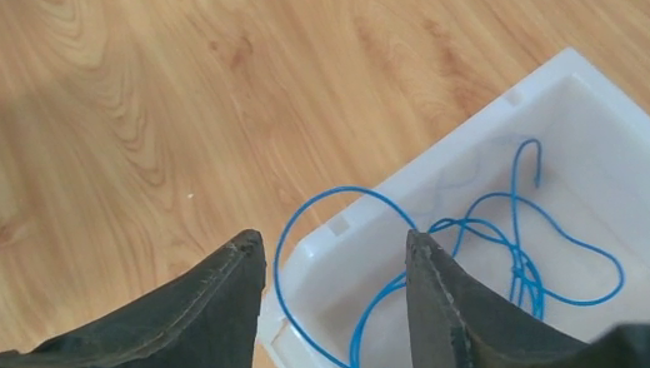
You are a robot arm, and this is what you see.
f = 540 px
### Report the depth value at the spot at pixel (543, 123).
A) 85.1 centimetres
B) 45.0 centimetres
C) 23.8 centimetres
C) 23.8 centimetres

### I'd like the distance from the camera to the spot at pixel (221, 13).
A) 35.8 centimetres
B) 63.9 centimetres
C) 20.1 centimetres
A) 35.8 centimetres

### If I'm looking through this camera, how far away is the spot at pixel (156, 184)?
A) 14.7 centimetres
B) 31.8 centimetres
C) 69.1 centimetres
B) 31.8 centimetres

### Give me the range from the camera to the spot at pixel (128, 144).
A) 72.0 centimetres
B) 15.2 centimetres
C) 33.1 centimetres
C) 33.1 centimetres

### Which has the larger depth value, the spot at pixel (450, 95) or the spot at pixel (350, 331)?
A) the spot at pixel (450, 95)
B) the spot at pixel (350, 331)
A) the spot at pixel (450, 95)

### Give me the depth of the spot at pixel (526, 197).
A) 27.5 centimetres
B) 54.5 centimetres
A) 27.5 centimetres

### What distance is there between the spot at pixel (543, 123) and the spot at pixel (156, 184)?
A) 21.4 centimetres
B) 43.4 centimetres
A) 21.4 centimetres

